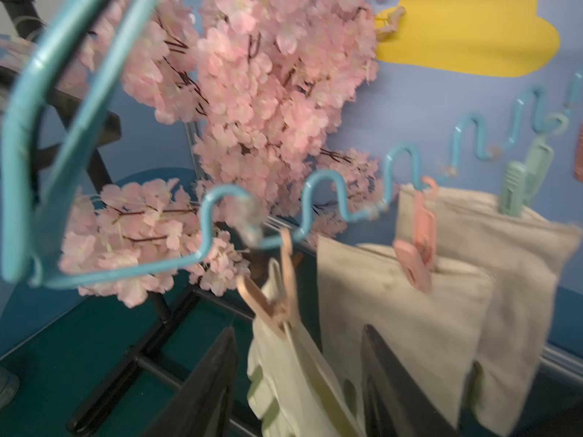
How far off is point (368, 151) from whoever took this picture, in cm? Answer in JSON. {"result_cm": 49.1}
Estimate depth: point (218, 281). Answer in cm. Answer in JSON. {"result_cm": 36.0}
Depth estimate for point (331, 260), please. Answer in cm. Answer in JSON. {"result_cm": 21.6}
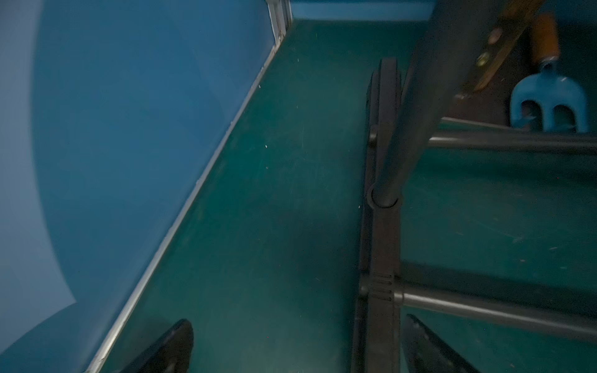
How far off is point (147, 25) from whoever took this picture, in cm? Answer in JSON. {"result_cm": 23.8}
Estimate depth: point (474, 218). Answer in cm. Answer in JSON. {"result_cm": 21.5}
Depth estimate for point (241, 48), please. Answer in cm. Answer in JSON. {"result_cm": 37.0}
